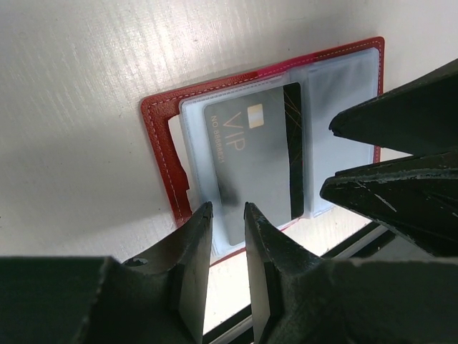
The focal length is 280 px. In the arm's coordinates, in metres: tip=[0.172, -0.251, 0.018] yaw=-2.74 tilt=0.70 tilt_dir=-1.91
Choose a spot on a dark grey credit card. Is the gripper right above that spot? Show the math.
Dark grey credit card: pixel (250, 158)
Where the gripper would land: (224, 205)
Gap right in the image ≈ 0.016 m
Gap up in the image ≈ 0.025 m
Image right, in the arm's axes = (cos(yaw), sin(yaw)) = (cos(-2.74), sin(-2.74)) = (-0.920, -0.391)
Image up, in the arm's axes = (-sin(yaw), cos(yaw)) = (0.391, -0.920)
Move = gap right × image right + gap up × image up = 0.016 × (-0.920, -0.391) + 0.025 × (0.391, -0.920) = (-0.005, -0.029) m
New position = tip + move = (0.172, -0.251) + (-0.005, -0.029) = (0.167, -0.280) m
Distance to move = √((-0.005)² + (-0.029)²) = 0.029 m
Lined up (within 0.02 m)? 0.029 ≥ 0.02, so no
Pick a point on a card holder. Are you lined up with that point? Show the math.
Card holder: pixel (156, 136)
Where the gripper would land: (224, 205)
Gap right in the image ≈ -0.031 m
Gap up in the image ≈ 0.042 m
Image right, in the arm's axes = (cos(yaw), sin(yaw)) = (cos(-2.74), sin(-2.74)) = (-0.920, -0.391)
Image up, in the arm's axes = (-sin(yaw), cos(yaw)) = (0.391, -0.920)
Move = gap right × image right + gap up × image up = -0.031 × (-0.920, -0.391) + 0.042 × (0.391, -0.920) = (0.045, -0.027) m
New position = tip + move = (0.172, -0.251) + (0.045, -0.027) = (0.217, -0.278) m
Distance to move = √(0.045² + (-0.027)²) = 0.052 m
Lined up (within 0.02 m)? 0.052 ≥ 0.02, so no
